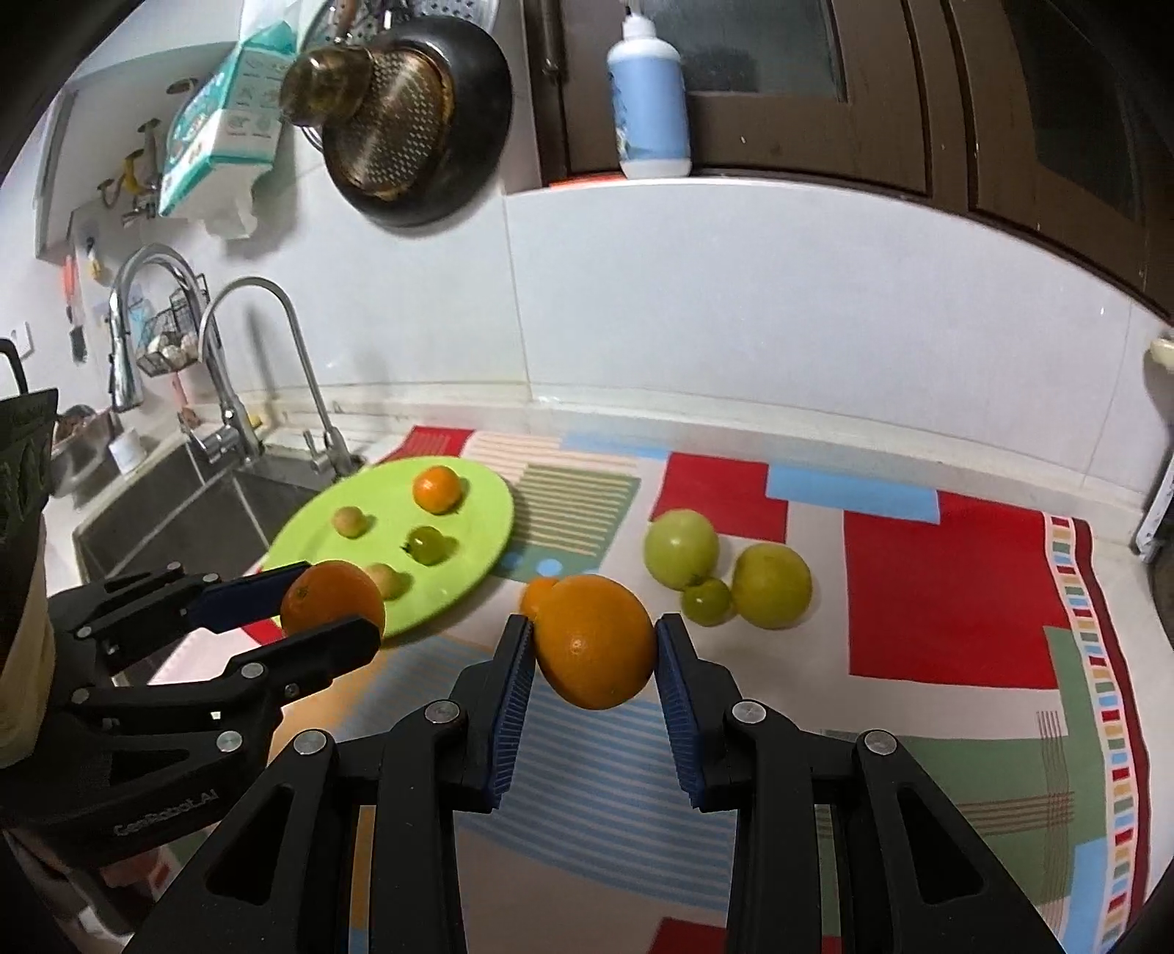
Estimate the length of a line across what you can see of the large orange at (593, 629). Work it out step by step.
Physical size ≈ 3.5 cm
Edge pixels: (587, 575), (602, 708)
Apparent size = √((602 - 587)² + (708 - 575)²) = 134 px
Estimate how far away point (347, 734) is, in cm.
20.7
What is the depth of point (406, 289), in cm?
41.0
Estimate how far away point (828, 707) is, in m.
0.20
